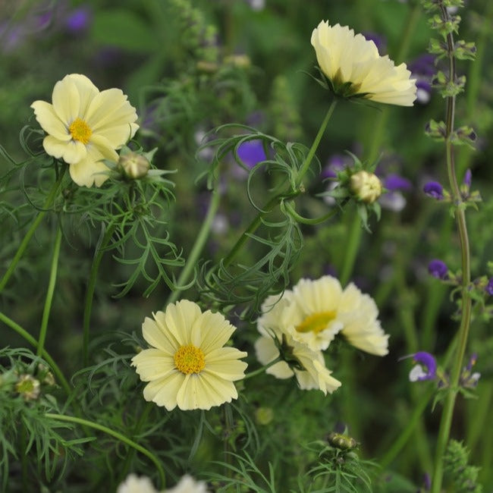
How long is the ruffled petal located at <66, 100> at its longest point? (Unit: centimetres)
approx. 2.6cm
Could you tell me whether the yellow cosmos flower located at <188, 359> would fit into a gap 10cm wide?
yes
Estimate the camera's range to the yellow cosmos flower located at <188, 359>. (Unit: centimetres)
approx. 65.2cm
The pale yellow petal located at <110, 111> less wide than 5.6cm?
yes
